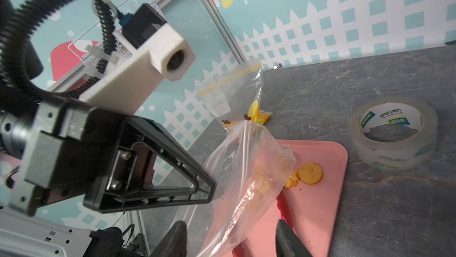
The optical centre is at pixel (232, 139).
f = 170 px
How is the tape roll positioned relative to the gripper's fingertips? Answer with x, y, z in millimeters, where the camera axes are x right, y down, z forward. (231, -24, 143)
